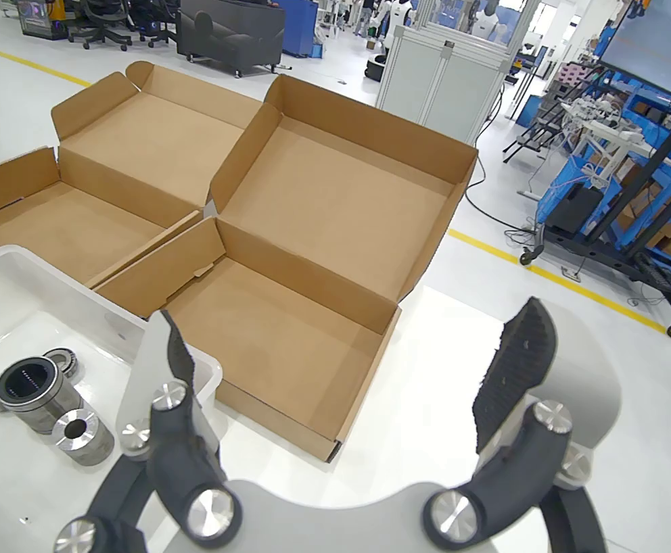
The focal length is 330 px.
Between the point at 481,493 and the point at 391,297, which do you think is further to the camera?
the point at 391,297

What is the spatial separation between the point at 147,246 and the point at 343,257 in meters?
0.259

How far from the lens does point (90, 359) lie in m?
0.378

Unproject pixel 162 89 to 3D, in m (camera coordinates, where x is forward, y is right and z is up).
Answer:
(0.649, -0.344, 0.372)

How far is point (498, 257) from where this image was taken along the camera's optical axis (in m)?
1.797

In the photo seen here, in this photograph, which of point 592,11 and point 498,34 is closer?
point 498,34

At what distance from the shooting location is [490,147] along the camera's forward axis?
125.68 inches

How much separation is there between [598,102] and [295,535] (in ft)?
9.057

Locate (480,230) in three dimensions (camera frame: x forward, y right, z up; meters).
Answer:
(1.992, 0.903, 0.297)

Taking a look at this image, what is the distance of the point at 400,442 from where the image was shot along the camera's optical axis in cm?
37.2

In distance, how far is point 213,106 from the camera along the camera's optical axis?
629 millimetres

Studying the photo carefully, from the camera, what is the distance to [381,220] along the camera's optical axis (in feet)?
1.547

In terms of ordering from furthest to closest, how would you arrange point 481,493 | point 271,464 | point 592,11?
point 592,11 → point 271,464 → point 481,493

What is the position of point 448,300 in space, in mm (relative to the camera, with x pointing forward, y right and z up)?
(565, 198, -41)

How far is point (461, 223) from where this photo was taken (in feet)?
6.574

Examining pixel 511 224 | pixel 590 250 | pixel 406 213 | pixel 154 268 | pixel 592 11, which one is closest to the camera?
pixel 154 268

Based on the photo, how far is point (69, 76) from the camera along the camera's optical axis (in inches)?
90.64

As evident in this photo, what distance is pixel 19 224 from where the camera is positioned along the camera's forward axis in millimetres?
496

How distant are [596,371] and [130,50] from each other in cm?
408.2

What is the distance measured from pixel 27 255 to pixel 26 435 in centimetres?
19.0

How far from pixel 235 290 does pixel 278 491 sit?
0.913ft

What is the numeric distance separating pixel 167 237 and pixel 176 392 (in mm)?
427

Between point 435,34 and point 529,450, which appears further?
point 435,34
